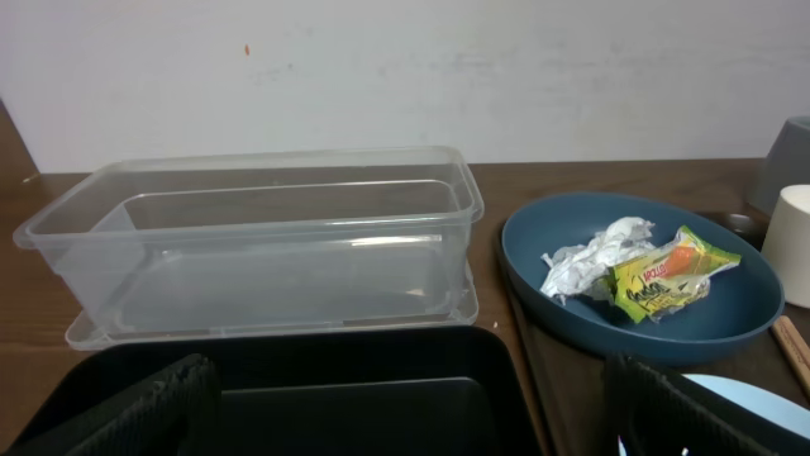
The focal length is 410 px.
### If this photo were printed on clear film and viewed from the front, would the white cup be on the right or left of the white tissue?
right

### If the white tissue slid steadily leftward across the picture while the white cup stayed put, would their side-to-side gap shrink at first?
no

